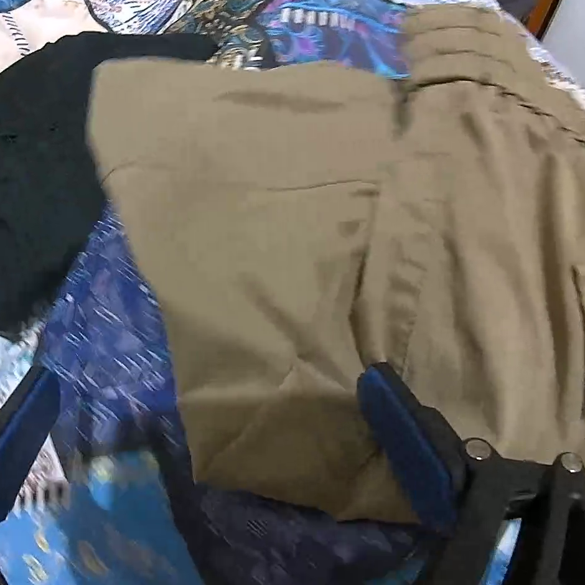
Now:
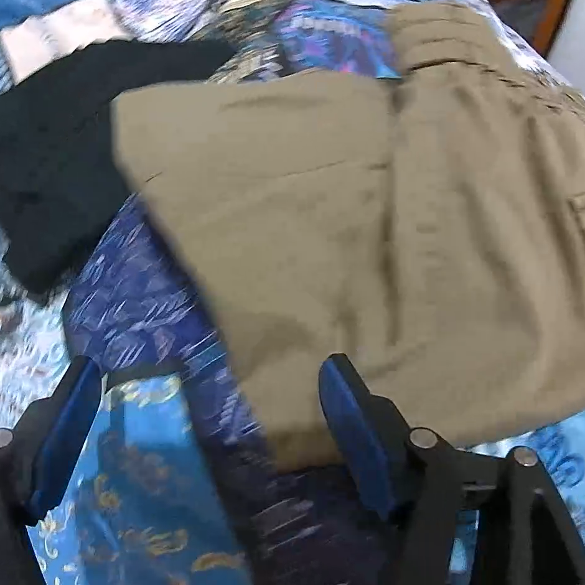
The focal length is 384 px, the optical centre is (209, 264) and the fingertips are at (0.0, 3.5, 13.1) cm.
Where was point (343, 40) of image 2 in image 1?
[337, 35]
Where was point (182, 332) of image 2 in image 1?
[162, 400]
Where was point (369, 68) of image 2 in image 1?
[365, 66]
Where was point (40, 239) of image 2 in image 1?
[9, 268]
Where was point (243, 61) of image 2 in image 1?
[223, 61]
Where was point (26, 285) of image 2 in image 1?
out of view
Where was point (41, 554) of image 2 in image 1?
out of view
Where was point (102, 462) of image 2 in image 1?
[88, 531]
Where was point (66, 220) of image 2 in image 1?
[35, 246]
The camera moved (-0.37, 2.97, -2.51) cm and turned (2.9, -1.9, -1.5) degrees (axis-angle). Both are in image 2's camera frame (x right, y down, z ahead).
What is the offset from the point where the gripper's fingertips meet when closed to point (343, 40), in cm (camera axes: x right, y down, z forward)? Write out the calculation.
Same point in image 1: (337, 35)
Lens distortion: too large to triangulate
Estimated depth ≈ 24.4 cm
Right of the camera ≈ 10.2 cm
Down from the camera ≈ -17.1 cm
Offset = (right, down, depth) − fingertips = (10.2, -17.1, 24.4) − (0.0, 3.5, 13.1) = (10.2, -20.6, 11.3) cm
Would closing now pinch that exact spot? no
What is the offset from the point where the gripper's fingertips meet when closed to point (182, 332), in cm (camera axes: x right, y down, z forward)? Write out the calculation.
Same point in image 1: (162, 400)
Lens distortion: small
Corrected for the turn = (162, 400) rotated by (-2.9, 1.9, 1.5) degrees = (170, 421)
Disparity in y = 421 − 332 = 89 px
Pixels from centre = 421 − 264 = 157 px
Depth = (focal length × move down − pixels from centre × move ahead) / disparity = (384 × 2.97 − 157 × (-2.51)) / 89 = (1140.48 − (-394.07)) / 89 = 1534.55 / 89 = 17.2 cm
Right of the camera = (x − centre x) × depth / focal length = (182 − 209) × 17.2 / 384 = -1.2 cm
Down from the camera = (y − centre y) × depth / focal length = (332 − 264) × 17.2 / 384 = 3.0 cm
Offset = (right, down, depth) − fingertips = (-1.2, 3.0, 17.2) − (0.0, 3.5, 13.1) = (-1.2, -0.5, 4.1) cm
Would closing now pinch that exact spot? no
